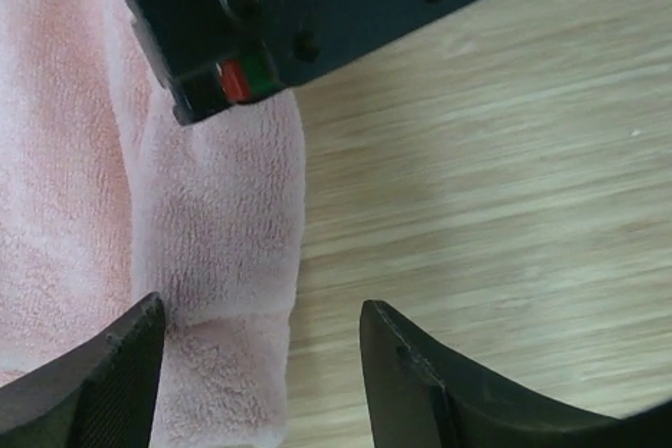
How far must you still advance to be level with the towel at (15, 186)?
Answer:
5.2 centimetres
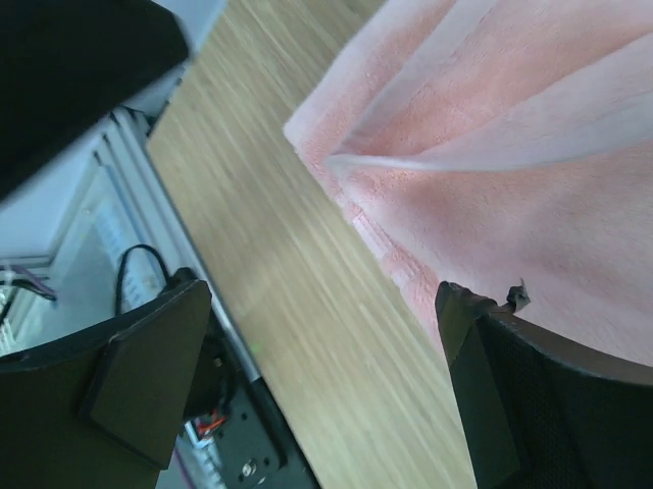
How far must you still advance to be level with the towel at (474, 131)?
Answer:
11.2 centimetres
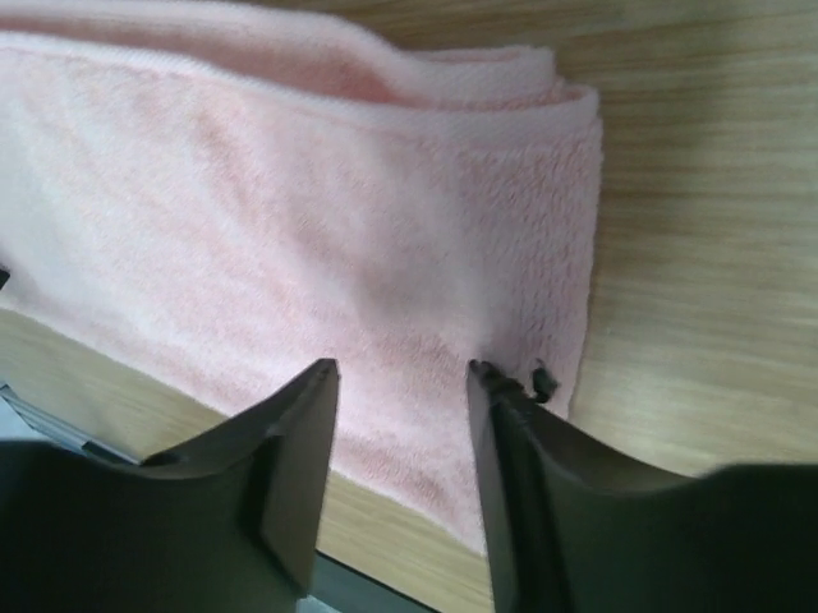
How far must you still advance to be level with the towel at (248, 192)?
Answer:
4.6 centimetres
